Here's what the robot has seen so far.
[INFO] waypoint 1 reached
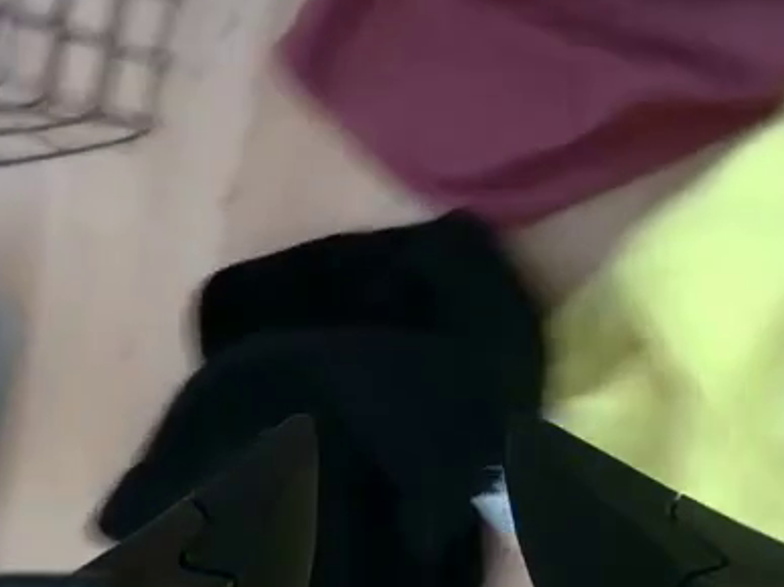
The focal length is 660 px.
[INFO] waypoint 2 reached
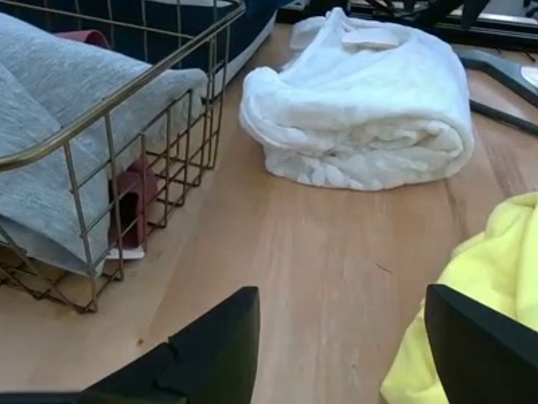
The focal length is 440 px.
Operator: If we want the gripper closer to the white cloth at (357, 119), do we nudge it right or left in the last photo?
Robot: right
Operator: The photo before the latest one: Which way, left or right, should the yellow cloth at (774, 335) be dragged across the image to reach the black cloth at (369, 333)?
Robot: left
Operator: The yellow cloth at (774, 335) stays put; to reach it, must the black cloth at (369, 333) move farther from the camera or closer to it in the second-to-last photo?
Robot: closer
